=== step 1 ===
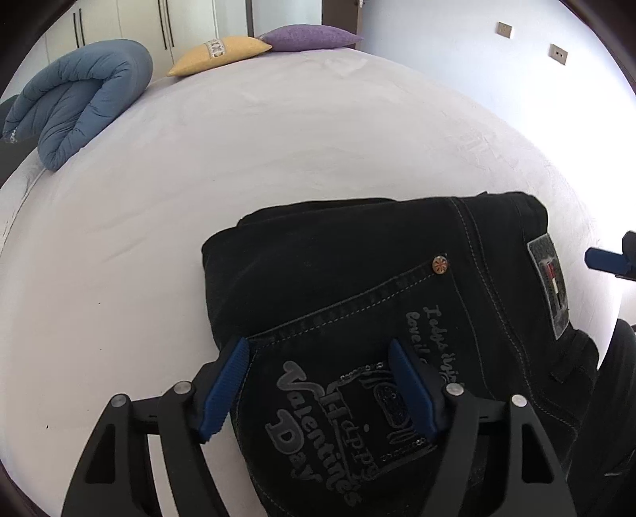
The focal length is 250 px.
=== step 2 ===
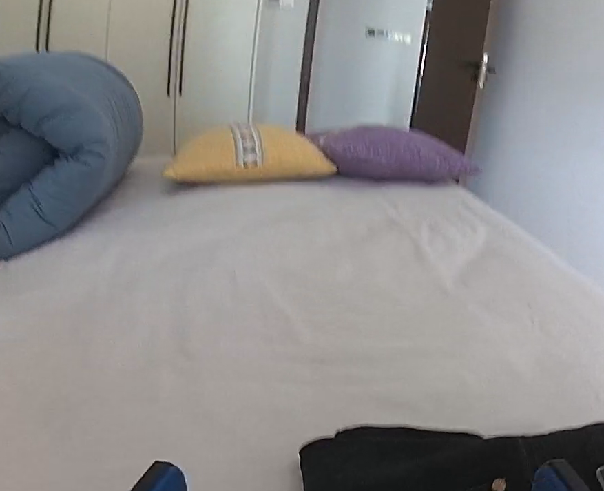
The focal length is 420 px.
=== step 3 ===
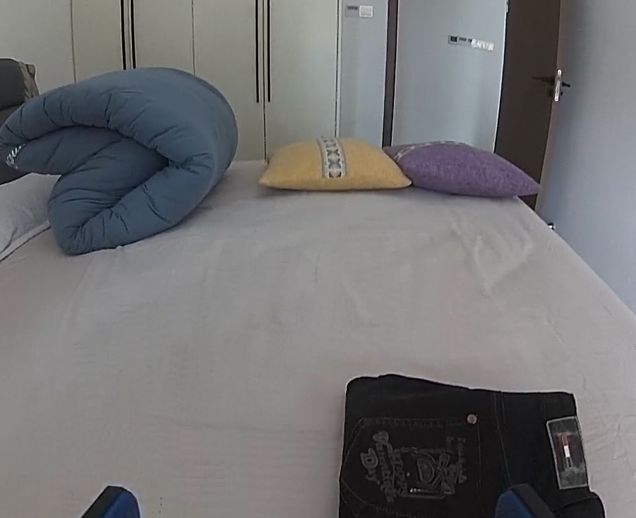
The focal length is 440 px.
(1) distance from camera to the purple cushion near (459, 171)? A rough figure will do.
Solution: ~1230 millimeters
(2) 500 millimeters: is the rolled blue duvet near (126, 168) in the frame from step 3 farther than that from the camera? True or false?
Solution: true
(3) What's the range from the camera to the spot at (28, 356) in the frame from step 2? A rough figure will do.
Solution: ~444 millimeters
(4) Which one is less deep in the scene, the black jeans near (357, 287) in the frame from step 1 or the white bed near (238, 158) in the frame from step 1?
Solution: the black jeans
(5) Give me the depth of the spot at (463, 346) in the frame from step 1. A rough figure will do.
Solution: ~119 millimeters
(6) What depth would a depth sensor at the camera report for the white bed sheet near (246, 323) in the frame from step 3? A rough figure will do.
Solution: ~684 millimeters
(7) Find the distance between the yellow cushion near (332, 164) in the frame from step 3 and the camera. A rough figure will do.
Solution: ~1250 millimeters
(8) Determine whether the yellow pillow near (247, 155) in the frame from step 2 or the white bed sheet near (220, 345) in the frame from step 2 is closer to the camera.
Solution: the white bed sheet
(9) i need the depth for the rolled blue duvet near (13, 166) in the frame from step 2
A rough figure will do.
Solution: ~728 millimeters
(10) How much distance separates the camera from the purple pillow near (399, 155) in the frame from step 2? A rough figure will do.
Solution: ~1133 millimeters
